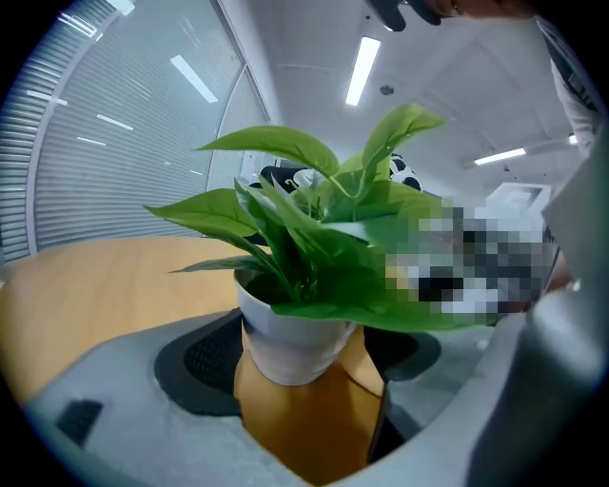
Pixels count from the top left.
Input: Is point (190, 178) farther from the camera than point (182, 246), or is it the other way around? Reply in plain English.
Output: Farther: point (190, 178)
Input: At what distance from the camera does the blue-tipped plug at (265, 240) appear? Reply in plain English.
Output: This photo doesn't show any blue-tipped plug.
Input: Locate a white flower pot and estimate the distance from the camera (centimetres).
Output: (290, 338), 6.4 cm
